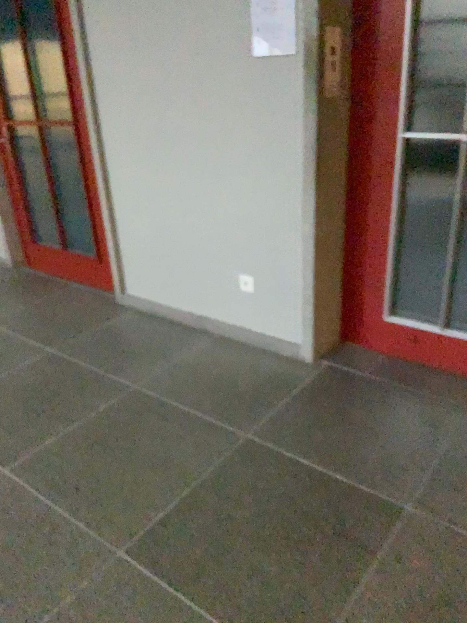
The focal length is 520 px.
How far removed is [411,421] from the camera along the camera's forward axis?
219 cm

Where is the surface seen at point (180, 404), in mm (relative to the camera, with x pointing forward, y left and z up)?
(2396, 240, -453)

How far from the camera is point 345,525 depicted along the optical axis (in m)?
1.71

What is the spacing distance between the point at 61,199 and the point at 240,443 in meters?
2.34

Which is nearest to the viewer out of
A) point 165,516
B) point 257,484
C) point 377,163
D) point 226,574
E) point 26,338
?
point 226,574

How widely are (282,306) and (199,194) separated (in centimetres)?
73

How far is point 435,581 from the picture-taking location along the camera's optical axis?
1.51m

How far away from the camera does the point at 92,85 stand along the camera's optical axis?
2959 mm

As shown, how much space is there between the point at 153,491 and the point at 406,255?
1.53 meters

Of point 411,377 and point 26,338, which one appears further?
point 26,338

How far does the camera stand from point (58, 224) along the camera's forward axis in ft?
12.4

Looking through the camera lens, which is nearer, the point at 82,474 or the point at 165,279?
the point at 82,474

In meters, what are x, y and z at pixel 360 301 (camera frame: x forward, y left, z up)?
(2.67, -0.65, 0.01)

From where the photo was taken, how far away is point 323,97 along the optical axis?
2166 mm

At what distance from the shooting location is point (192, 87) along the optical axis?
2535 mm

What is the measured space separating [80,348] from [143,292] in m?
0.59

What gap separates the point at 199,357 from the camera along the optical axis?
2.78 metres

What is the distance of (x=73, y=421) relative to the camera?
231cm

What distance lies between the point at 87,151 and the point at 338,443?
226cm

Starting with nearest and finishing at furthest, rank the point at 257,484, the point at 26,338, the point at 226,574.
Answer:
1. the point at 226,574
2. the point at 257,484
3. the point at 26,338

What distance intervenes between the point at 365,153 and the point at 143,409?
1.53 metres

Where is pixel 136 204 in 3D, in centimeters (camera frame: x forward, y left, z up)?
(309, 57, 59)

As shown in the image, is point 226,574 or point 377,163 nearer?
point 226,574
